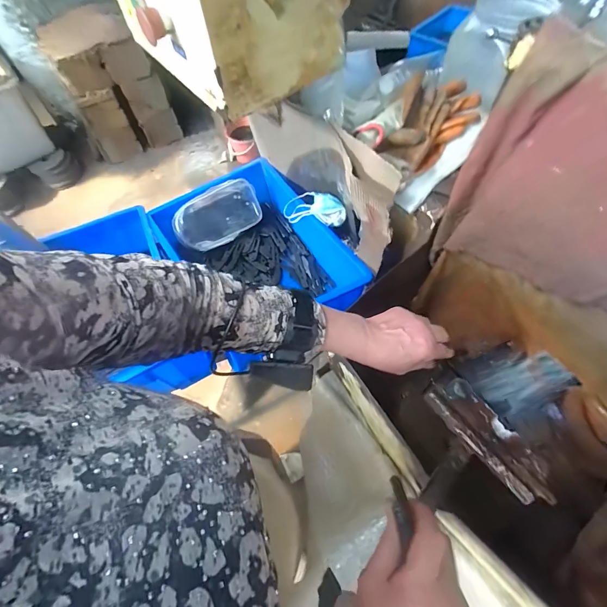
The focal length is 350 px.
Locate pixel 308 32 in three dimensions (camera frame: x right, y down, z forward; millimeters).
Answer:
(6, -335, 427)

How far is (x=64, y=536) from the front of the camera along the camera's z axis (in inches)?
5.67

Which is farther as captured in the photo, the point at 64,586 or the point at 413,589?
the point at 413,589

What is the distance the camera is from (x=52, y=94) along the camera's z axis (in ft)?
6.26

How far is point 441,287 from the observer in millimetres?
577

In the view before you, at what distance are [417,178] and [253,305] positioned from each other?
0.39m

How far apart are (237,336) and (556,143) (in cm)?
40.4

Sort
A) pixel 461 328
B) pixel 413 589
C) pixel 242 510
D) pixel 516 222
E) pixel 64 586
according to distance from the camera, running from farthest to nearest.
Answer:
pixel 461 328
pixel 516 222
pixel 413 589
pixel 242 510
pixel 64 586

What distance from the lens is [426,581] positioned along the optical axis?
0.793 feet

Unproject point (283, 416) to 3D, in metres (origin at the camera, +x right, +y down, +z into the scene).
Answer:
(-0.073, 0.415, 1.268)

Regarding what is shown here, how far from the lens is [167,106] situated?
1915 mm

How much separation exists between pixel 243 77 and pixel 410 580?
0.52 metres

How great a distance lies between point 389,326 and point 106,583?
1.153 ft

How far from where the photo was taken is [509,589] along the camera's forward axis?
0.42m

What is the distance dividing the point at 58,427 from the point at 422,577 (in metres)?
0.25

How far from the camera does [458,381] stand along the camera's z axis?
1.484 ft

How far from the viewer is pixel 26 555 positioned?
0.434ft

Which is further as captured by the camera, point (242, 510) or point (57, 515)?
point (242, 510)

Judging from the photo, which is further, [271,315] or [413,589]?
[271,315]

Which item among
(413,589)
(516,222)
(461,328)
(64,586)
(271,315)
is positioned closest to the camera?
(64,586)

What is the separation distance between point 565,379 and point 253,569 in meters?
0.46

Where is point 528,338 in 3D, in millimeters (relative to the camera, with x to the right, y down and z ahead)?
(297, 46, 456)

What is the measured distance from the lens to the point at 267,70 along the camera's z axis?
44.5 cm
